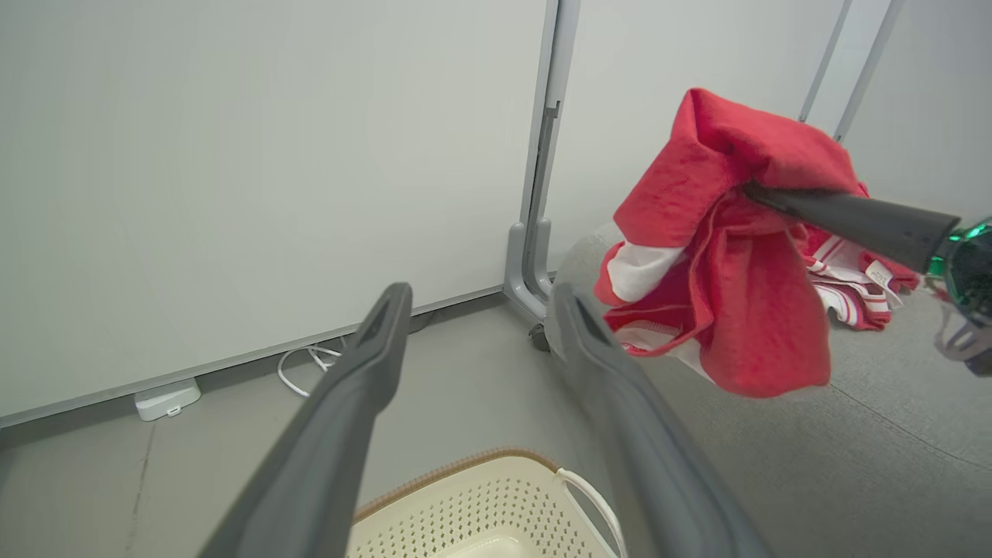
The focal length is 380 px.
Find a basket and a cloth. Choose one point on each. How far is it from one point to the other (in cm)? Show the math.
Basket: pixel (494, 508), depth ≈ 48.6 cm
Cloth: pixel (700, 281), depth ≈ 17.8 cm
Gap across the image ≈ 32.3 cm
Depth gap = 48.6 − 17.8 = 30.8 cm
Total distance = √(gap across the image² + depth gap²) = √(32.3² + 30.8²) = 44.6 cm
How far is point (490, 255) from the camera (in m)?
0.867
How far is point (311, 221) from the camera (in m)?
0.624
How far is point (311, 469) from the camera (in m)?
0.059
